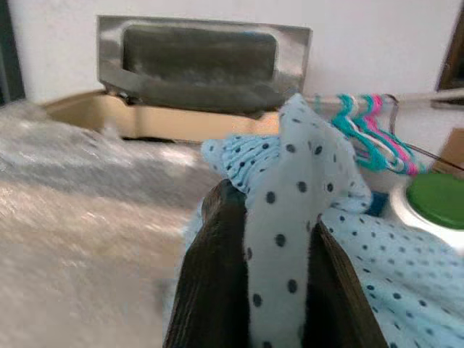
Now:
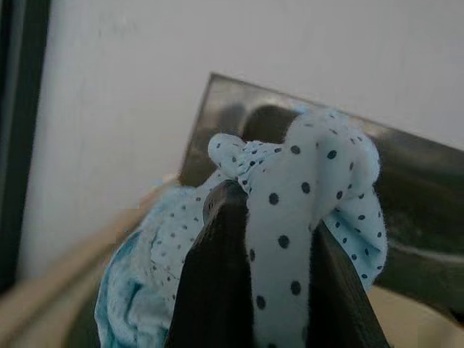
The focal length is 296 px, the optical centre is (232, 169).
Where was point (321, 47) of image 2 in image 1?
out of view
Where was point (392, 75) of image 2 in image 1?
out of view
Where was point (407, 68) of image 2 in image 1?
out of view
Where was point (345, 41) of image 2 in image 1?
out of view
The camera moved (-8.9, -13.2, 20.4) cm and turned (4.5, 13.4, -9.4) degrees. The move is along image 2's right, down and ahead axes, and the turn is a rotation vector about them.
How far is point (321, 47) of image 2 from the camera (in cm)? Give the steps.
Match in image 1: out of view, so can't triangulate
Depth ≈ 46.3 cm
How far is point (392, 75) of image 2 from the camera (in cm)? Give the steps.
Match in image 1: out of view, so can't triangulate
Depth ≈ 45.3 cm
